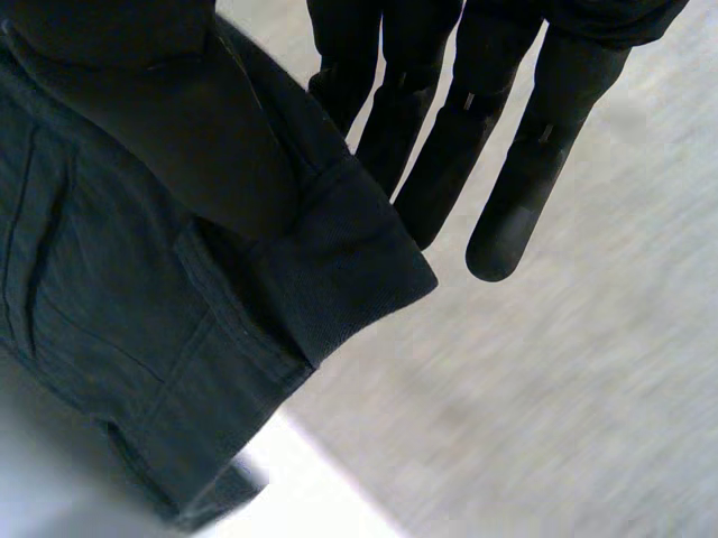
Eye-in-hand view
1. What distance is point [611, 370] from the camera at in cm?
50.9 cm.
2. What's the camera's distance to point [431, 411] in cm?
53.9 cm.
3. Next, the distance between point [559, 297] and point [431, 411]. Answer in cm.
20.5 cm.
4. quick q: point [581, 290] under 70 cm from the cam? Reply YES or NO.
YES.
